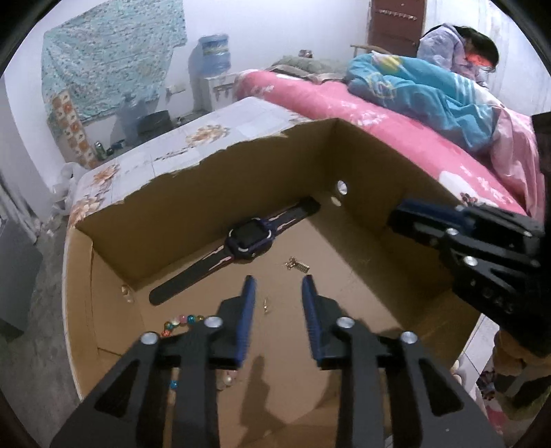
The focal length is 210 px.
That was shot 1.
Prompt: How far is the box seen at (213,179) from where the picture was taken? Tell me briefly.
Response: The box seen at (213,179) sits 0.182 m from the camera.

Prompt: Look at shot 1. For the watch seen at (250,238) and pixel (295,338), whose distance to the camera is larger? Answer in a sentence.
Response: Between the watch seen at (250,238) and pixel (295,338), the one lying at greater depth is the watch seen at (250,238).

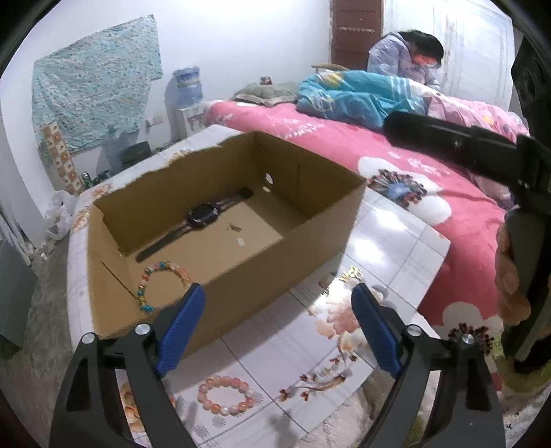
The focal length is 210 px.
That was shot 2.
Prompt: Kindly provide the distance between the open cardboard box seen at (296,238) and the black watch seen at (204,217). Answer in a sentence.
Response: The segment joining the open cardboard box seen at (296,238) and the black watch seen at (204,217) has a length of 0.199 m.

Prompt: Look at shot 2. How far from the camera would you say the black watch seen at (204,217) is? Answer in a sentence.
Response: Measured from the camera, the black watch seen at (204,217) is 0.322 m away.

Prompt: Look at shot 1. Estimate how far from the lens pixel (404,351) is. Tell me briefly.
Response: Pixel (404,351) sits 0.054 m from the camera.

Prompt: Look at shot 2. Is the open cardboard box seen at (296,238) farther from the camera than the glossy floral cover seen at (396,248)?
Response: no

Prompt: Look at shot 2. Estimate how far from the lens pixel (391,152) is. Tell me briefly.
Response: Pixel (391,152) has a depth from the camera of 0.464 m.

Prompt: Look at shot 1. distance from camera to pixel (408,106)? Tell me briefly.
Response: The z-distance from the camera to pixel (408,106) is 0.433 m.

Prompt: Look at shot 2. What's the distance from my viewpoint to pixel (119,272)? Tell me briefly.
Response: Measured from the camera, pixel (119,272) is 0.220 m away.

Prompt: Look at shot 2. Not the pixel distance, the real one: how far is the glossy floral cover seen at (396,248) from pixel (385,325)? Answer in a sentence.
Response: As the crow flies, the glossy floral cover seen at (396,248) to pixel (385,325) is 0.249 m.

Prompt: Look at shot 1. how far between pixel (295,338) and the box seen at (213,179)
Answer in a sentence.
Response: The distance of pixel (295,338) from the box seen at (213,179) is about 0.162 m.

